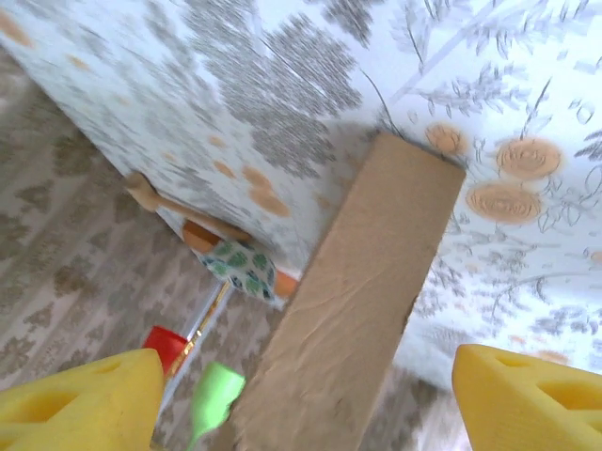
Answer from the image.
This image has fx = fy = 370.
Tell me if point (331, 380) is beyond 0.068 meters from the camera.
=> yes
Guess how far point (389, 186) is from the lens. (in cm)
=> Estimated at 18.5 centimeters.
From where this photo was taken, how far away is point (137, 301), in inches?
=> It's roughly 28.9 inches from the lens.
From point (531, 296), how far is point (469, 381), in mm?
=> roughly 241 millimeters
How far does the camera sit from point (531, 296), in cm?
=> I'd say 28.3 centimeters.
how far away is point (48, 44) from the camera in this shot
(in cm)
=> Depth: 29.8 centimeters.
